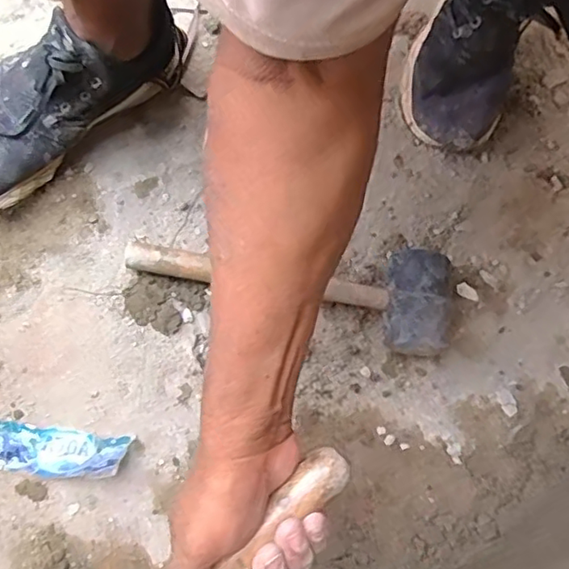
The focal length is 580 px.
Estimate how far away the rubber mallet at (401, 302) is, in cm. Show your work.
Endpoints: (125, 265), (451, 271)
True span: about 29.9 cm
Span in pixels = sqrt((451 - 125)^2 + (271 - 265)^2) = 326 px
Distance from the camera = focal length * true span / span in pixels = 580 * 29.9 / 326 = 53.2 cm
